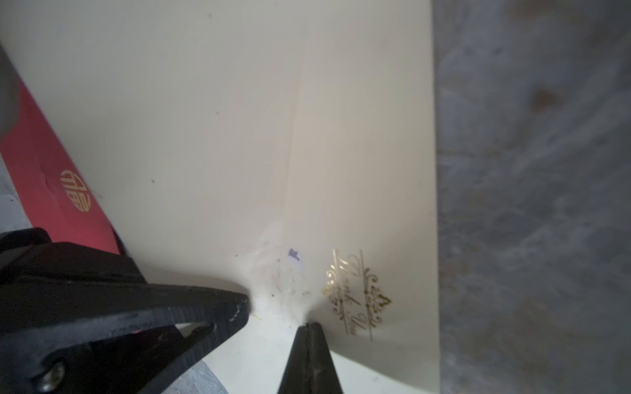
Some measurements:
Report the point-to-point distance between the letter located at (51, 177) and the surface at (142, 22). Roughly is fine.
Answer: 14 cm
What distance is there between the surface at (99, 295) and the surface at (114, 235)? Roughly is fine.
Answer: 8 cm
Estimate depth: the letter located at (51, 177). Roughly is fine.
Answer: 14 cm
